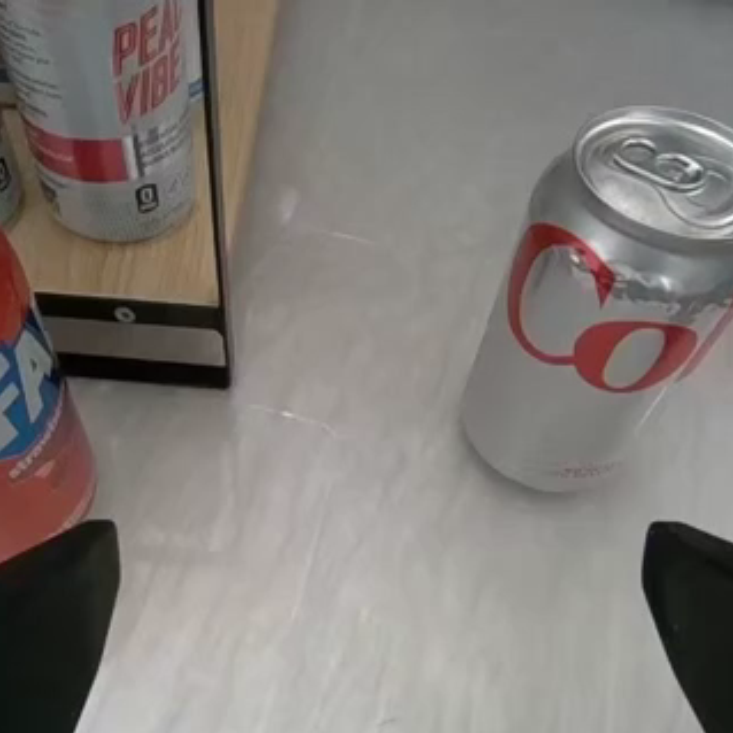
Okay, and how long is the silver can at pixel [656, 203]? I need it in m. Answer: 0.126m
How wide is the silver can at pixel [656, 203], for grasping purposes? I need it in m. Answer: 0.061m
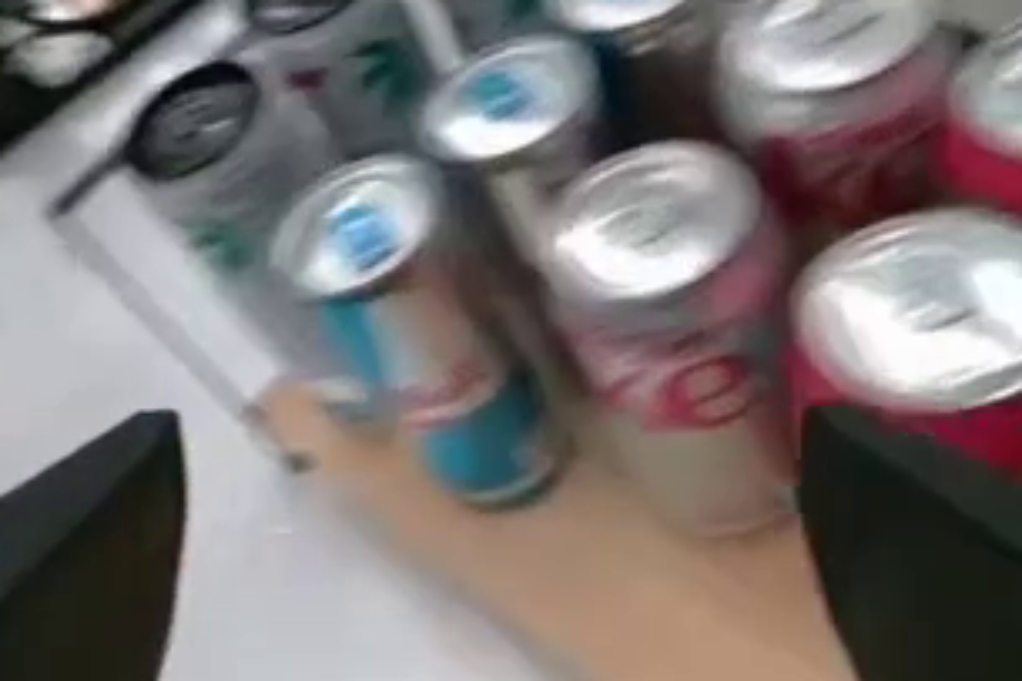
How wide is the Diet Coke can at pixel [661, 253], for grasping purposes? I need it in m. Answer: 0.053m
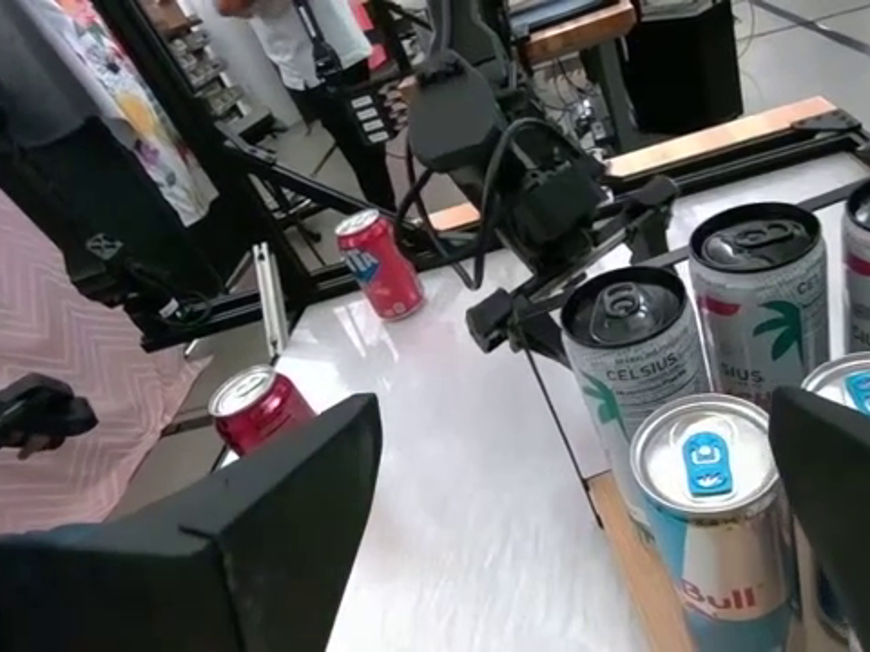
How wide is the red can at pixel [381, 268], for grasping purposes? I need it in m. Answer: 0.057m
